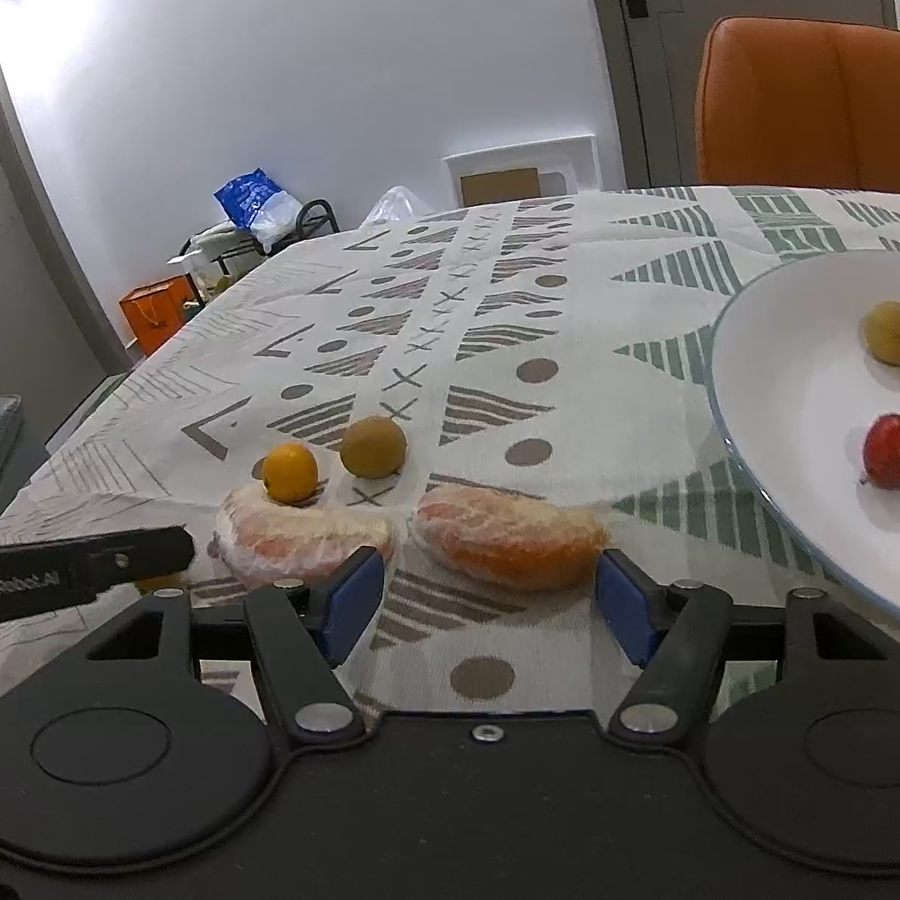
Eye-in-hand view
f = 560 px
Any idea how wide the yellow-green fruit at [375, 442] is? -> 27 millimeters.
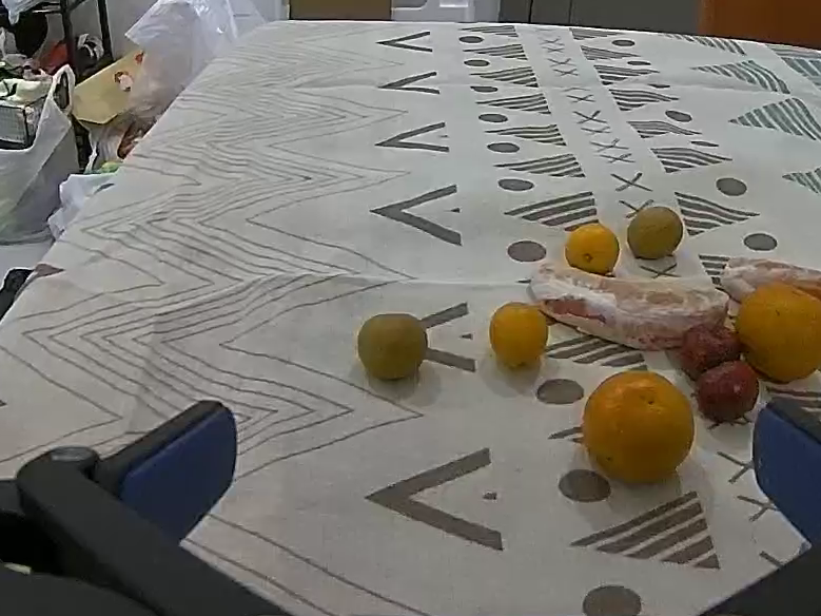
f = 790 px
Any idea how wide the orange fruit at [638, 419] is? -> 37 millimeters.
